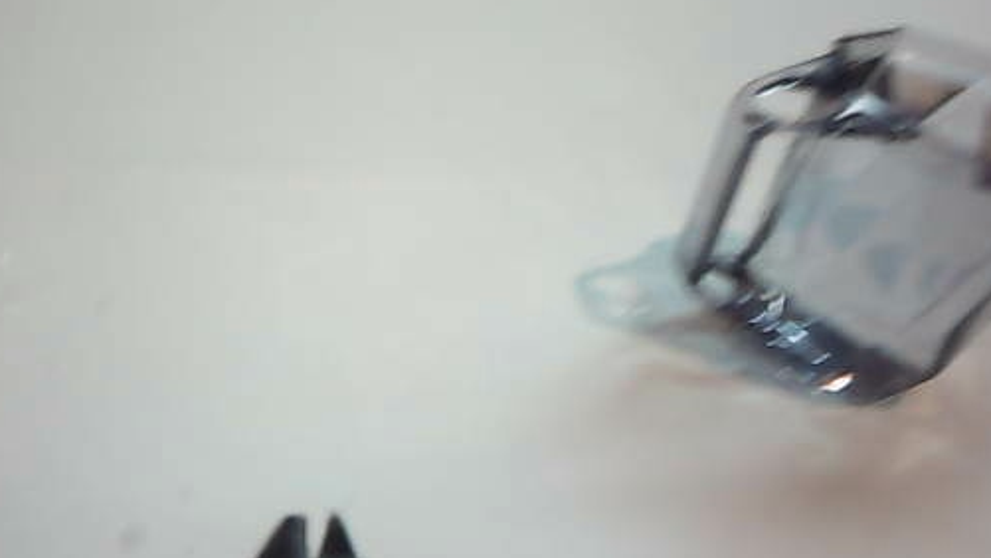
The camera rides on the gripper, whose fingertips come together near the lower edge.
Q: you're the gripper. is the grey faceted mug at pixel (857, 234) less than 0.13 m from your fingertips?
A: no
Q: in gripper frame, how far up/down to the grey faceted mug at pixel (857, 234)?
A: 0.057 m down
